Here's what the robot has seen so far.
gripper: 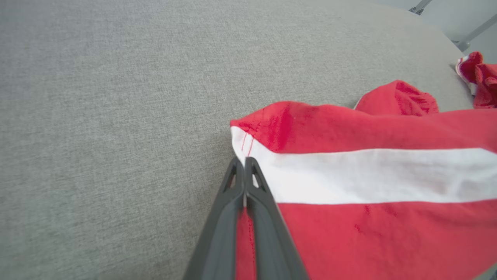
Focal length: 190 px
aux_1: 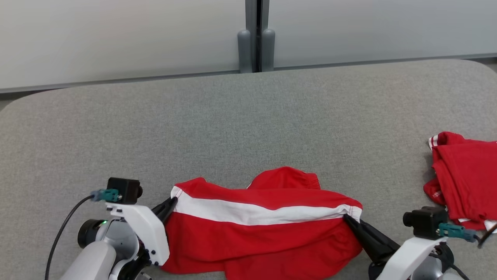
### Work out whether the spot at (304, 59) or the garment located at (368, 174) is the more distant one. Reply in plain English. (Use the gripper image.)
The spot at (304, 59) lies farther out.

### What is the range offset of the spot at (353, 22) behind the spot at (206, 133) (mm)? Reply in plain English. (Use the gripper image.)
Around 148 millimeters, I think.

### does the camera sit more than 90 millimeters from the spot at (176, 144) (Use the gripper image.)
yes

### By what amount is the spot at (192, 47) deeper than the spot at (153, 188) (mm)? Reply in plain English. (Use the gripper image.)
Roughly 55 millimeters farther from the camera.

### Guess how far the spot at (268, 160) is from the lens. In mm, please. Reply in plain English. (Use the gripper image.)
Estimated at 131 millimeters.

